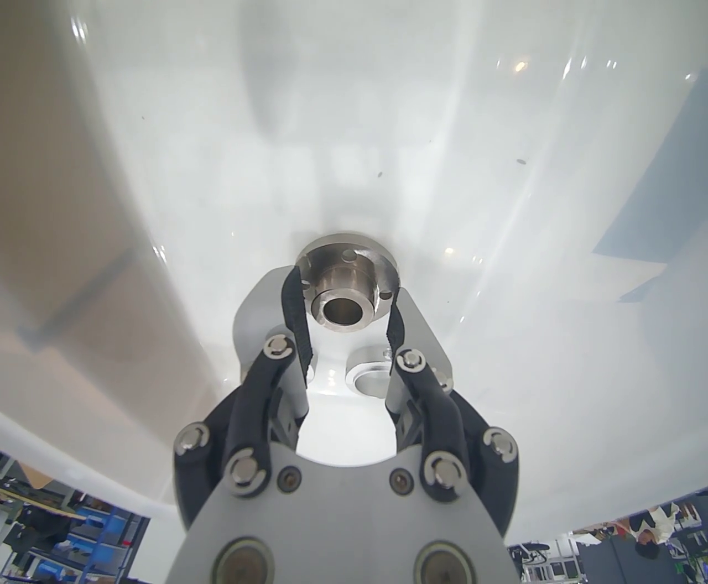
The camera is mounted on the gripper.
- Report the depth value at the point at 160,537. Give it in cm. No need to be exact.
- About 61 centimetres from the camera.
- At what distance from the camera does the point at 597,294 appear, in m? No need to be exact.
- Roughly 0.14 metres.
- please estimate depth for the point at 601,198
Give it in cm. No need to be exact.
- Roughly 10 centimetres.
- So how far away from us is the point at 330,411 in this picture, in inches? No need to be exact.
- I'd say 10 inches.
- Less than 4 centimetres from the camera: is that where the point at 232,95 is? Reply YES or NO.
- NO
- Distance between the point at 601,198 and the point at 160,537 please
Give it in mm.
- Close to 1002 millimetres.
